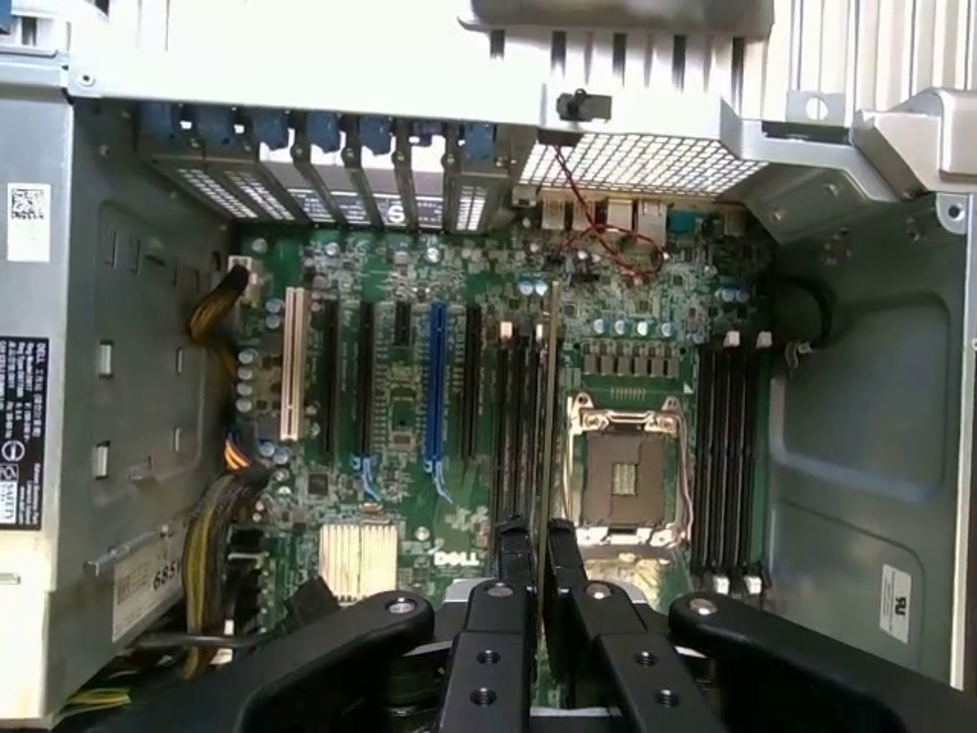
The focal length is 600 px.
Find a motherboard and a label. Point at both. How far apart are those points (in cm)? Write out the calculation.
Motherboard: at (408, 362), depth ≈ 35.5 cm
Label: at (22, 355), depth ≈ 19.7 cm
Offset across the image ≈ 10.8 cm
Depth offset = 35.5 - 19.7 = 15.8 cm
Straight-line distance = √(offset across the image² + depth offset²) = √(10.8² + 15.8²) = 19.1 cm
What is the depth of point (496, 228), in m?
0.36
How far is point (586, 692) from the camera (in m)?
0.10
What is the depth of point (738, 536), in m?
0.37
